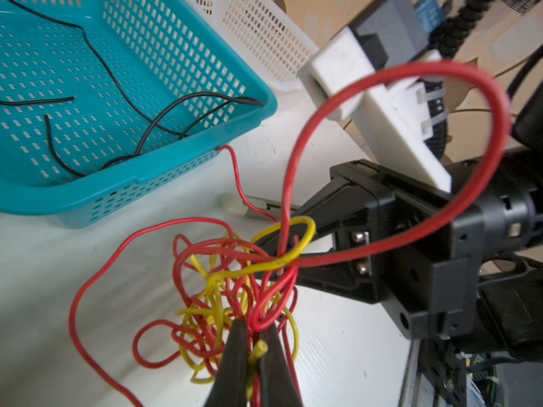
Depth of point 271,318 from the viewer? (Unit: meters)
Around 0.089 m.
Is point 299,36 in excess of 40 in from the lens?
No.
